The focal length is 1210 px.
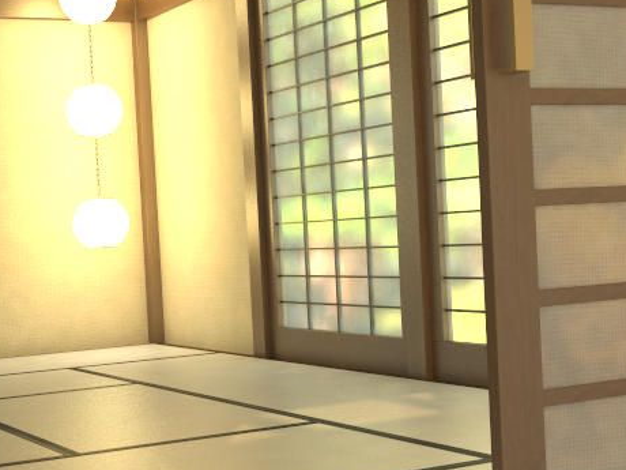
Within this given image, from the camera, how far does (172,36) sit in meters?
7.98

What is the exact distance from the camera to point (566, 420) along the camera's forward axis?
2253 mm

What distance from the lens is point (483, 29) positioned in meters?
2.15

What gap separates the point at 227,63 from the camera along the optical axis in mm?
7343

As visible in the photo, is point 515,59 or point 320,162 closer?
point 515,59

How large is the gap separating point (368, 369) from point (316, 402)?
1149mm

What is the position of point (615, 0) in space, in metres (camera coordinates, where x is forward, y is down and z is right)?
(2.33, -0.43, 0.55)

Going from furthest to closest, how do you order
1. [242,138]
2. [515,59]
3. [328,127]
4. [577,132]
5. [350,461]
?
[242,138] > [328,127] > [350,461] > [577,132] > [515,59]

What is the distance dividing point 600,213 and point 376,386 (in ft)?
10.9

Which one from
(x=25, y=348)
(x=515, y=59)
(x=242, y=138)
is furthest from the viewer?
(x=25, y=348)

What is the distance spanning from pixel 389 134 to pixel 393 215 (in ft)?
1.32

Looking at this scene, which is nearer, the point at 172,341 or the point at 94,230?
the point at 94,230

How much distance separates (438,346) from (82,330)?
10.5ft

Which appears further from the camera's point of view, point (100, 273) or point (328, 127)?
point (100, 273)

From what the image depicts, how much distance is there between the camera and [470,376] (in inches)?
218

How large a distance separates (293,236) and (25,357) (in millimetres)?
2070

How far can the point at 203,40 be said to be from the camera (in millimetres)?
7602

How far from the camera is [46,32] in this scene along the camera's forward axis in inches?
315

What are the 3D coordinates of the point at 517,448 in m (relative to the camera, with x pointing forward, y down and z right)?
(2.18, 0.38, 0.36)

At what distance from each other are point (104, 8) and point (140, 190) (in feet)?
4.50

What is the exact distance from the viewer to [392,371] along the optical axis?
6.03 m

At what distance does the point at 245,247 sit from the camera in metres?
7.27

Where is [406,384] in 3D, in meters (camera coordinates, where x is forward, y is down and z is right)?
(5.54, 0.68, 0.42)
